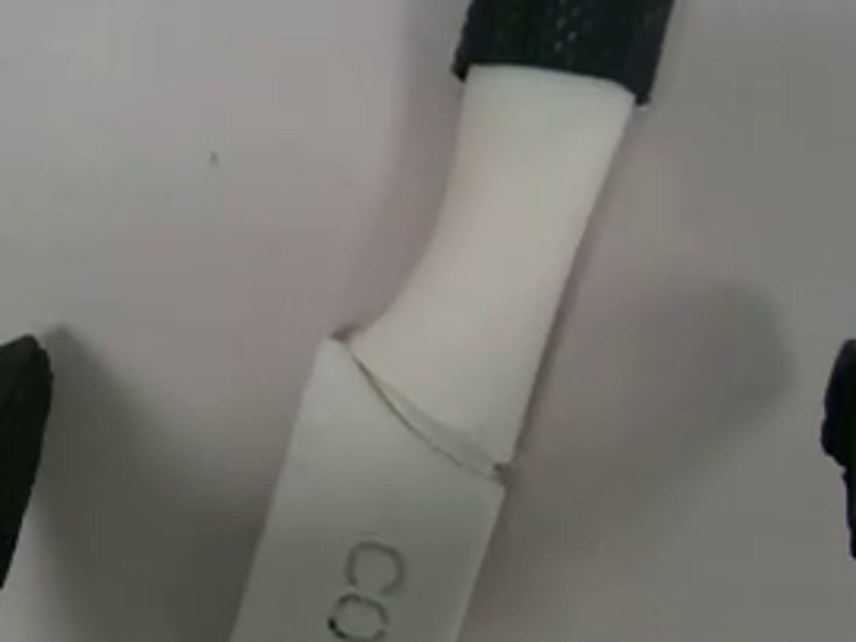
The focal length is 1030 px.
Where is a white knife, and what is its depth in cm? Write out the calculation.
Pixel: (388, 495)
Edges: (326, 346), (522, 415)
Size in pixels = √((522 - 326)² + (415 - 346)²) = 208 px
True size ≈ 2.4 cm
Distance from the camera = focal length × true size / size in pixels = 1030 × 2.4 / 208 = 11.9 cm
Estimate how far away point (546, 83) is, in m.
0.11
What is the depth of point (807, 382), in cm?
12.8
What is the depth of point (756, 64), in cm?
11.9
